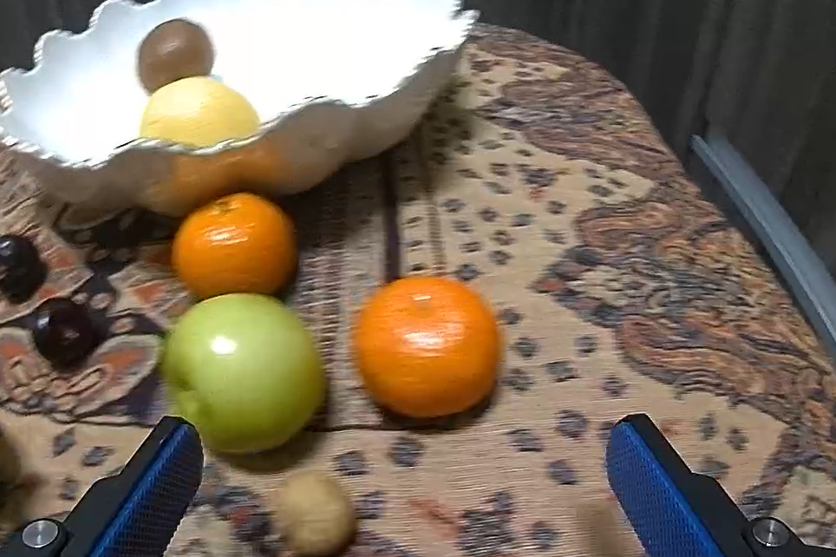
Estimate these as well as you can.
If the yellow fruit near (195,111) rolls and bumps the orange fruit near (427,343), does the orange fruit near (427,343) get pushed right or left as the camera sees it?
right

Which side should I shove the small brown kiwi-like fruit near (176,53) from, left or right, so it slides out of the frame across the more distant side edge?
left

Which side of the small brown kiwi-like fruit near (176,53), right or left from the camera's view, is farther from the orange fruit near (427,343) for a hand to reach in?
left

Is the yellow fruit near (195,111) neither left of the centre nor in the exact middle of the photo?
no

